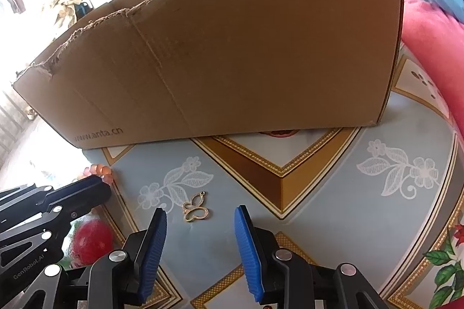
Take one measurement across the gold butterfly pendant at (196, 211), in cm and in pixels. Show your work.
Actual span ≈ 1.7 cm
Edges: (193, 196), (198, 220)
Span in the image = √((198 − 193)² + (220 − 196)²) = 25 px
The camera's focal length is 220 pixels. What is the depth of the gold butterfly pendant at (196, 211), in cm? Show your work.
Distance = focal length × actual span / span in the image = 220 × 1.7 / 25 = 15.0 cm
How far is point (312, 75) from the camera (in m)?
0.10
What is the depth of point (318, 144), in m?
0.14
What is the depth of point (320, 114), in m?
0.12
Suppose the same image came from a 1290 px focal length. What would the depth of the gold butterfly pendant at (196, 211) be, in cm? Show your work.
Distance = focal length × actual span / span in the image = 1290 × 1.7 / 25 = 87.7 cm
